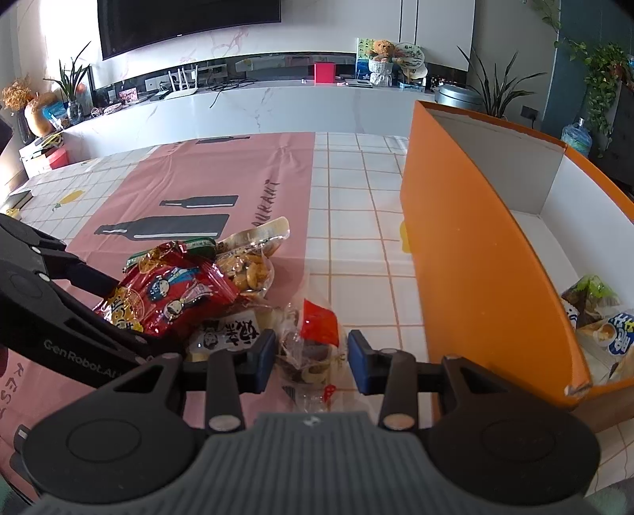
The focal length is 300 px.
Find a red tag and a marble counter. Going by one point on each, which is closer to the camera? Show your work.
Red tag: pixel (313, 333), depth ≈ 13.1 cm
Marble counter: pixel (258, 103), depth ≈ 144.7 cm
Depths: 13.1 < 144.7
Closer: red tag
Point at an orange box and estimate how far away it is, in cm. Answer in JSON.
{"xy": [476, 254], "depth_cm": 13.0}
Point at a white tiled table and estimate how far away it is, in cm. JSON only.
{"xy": [357, 190], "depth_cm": 34.2}
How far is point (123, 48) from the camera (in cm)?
119.1
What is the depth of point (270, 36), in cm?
135.0
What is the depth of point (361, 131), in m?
1.569
